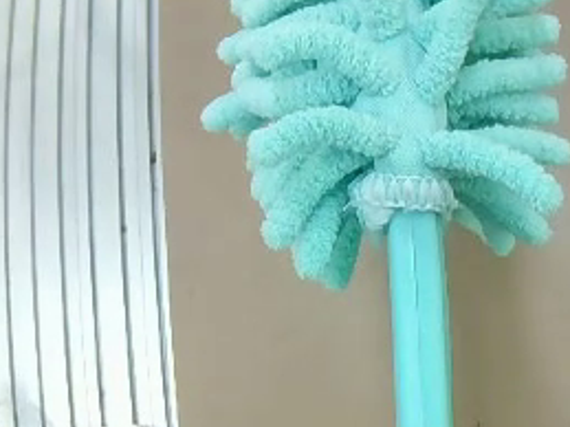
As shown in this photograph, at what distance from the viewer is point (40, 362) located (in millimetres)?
651

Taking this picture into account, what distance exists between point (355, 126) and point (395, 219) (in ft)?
0.057

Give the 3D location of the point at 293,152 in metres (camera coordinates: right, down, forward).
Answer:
(0.001, -0.011, 0.142)

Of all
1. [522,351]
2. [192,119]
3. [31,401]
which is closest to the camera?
[522,351]

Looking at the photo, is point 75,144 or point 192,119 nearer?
point 192,119

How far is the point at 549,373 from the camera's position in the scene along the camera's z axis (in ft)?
1.324

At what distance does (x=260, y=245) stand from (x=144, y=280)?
202 millimetres

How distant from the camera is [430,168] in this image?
0.136 m

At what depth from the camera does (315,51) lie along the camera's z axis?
0.143 meters

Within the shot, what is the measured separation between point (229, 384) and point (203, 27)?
22.5 cm

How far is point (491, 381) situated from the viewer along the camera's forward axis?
412 millimetres

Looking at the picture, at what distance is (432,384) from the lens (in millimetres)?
128

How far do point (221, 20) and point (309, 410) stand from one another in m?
0.249

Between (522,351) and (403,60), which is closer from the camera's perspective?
(403,60)

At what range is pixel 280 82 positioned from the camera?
0.147m

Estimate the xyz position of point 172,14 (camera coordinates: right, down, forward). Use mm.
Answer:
(-75, -132, 513)

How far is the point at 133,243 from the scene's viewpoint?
2.124 ft

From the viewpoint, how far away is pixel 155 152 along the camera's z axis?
25.94 inches

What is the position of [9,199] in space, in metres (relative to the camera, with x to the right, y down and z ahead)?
(-0.249, -0.018, 0.692)

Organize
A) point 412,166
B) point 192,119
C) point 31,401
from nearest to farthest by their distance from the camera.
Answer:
point 412,166 < point 192,119 < point 31,401

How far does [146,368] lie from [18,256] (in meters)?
0.162

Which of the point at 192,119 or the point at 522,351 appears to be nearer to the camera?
the point at 522,351

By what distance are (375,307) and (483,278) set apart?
6.2 centimetres
